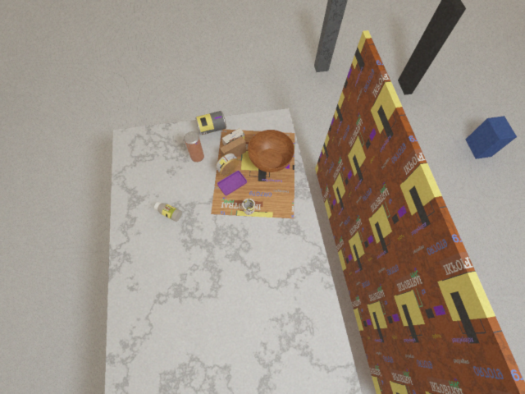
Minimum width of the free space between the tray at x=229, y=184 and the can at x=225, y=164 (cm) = 1.1 cm
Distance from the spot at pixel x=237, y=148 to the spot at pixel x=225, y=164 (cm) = 9.3 cm
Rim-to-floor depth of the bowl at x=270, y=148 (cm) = 6.9 cm
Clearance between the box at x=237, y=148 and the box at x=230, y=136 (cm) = 2.7 cm
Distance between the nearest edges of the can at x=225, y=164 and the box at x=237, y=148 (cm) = 1.0 cm
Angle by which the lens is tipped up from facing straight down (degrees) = 25°
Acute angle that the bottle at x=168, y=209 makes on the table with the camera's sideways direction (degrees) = 26°
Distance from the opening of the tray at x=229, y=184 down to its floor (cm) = 1.1 cm
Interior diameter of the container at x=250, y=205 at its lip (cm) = 3.6 cm
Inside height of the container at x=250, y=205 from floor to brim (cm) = 4.5 cm
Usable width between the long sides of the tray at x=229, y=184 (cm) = 5.6 cm
